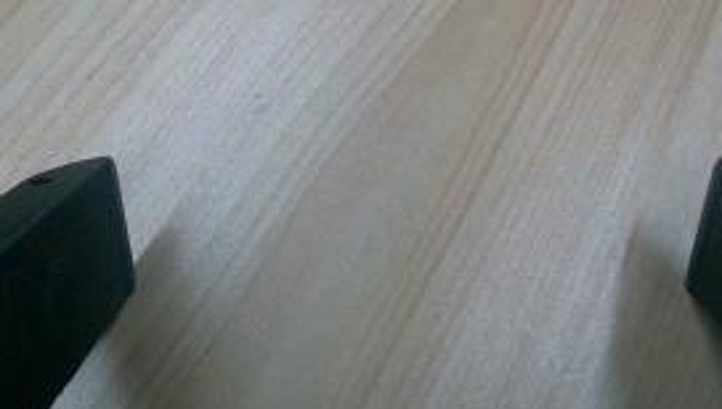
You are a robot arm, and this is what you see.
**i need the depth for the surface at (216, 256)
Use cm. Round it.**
It's about 10 cm away.

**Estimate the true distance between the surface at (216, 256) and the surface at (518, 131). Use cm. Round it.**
About 6 cm apart.

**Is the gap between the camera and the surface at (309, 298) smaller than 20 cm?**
yep

